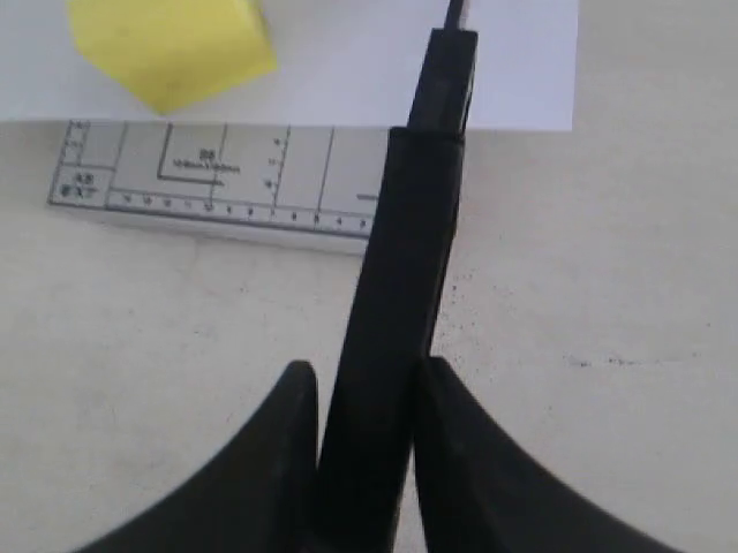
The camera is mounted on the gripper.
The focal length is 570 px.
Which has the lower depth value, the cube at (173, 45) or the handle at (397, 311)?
The handle is closest.
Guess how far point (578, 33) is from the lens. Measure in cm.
That's 26.6cm.
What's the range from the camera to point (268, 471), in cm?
Looks like 7.7cm.
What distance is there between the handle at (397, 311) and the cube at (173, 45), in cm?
Just about 16.1cm.
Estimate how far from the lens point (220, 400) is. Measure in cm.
It's 26.7cm away.
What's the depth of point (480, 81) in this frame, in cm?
Depth: 26.0cm.
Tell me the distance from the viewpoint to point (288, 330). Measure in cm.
26.7cm, roughly.
